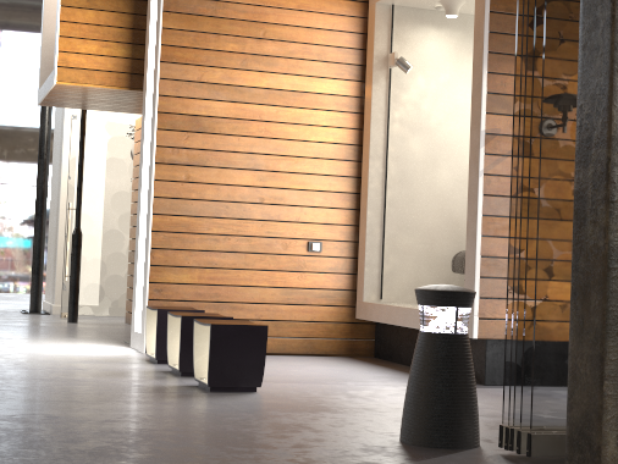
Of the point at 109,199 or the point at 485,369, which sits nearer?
the point at 485,369

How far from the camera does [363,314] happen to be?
8.80 m

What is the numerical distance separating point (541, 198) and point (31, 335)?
20.7ft

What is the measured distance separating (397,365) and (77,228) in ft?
15.0

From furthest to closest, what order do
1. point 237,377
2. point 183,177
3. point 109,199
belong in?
point 109,199, point 183,177, point 237,377

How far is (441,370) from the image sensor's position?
4686mm

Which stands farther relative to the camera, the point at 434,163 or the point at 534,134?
the point at 434,163

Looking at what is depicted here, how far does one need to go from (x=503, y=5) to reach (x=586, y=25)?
15.1ft

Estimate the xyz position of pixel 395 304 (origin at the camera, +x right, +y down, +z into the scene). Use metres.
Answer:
(0.67, 0.57, 8.49)

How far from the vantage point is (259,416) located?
5.30 m

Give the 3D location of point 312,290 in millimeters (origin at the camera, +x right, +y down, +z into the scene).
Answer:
(23, 473, 8862)

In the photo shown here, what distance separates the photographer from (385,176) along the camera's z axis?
8.87 meters

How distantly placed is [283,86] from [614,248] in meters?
6.40

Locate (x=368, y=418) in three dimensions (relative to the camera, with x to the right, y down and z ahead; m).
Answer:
(0.30, 0.93, 5.46)

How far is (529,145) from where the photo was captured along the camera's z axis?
15.0ft

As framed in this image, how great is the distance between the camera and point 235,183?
8.65 meters

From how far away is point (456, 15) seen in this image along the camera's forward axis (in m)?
8.73

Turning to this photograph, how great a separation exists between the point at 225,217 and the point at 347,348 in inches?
58.7

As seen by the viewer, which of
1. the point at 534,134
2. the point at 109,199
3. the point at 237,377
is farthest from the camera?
the point at 109,199

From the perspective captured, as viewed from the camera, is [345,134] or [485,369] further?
[345,134]

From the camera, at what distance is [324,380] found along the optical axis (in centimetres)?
711

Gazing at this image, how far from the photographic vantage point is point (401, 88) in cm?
895

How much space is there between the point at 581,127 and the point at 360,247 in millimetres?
6226
